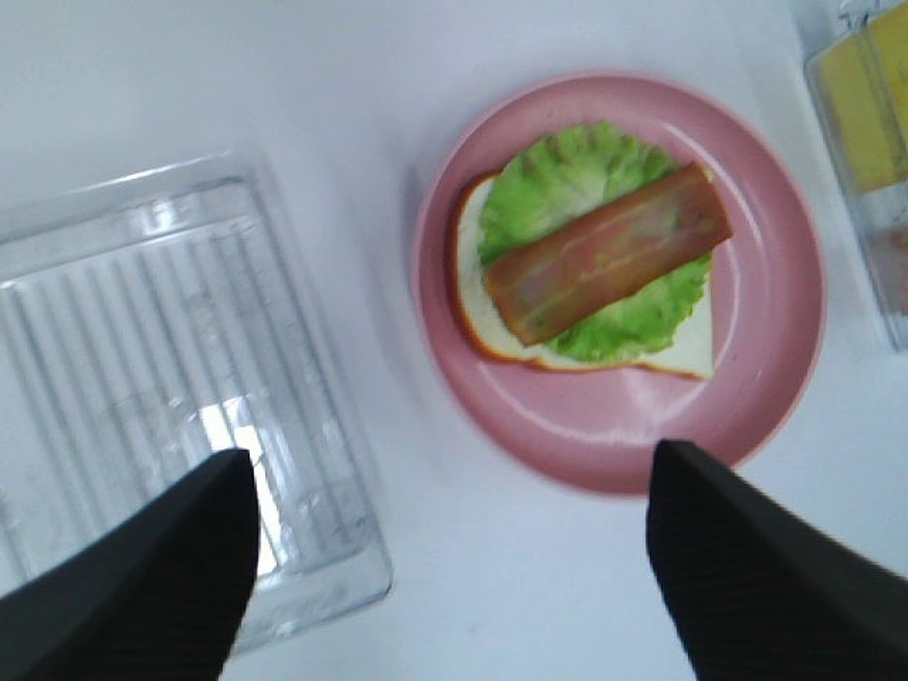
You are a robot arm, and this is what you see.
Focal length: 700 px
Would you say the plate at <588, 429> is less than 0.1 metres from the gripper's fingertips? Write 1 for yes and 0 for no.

0

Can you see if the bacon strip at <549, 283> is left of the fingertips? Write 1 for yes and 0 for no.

0

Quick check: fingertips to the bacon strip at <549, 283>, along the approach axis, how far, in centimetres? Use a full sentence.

Moving straight along its axis, the tool tip reaches the level of the bacon strip at <549, 283> after 20.5 centimetres.

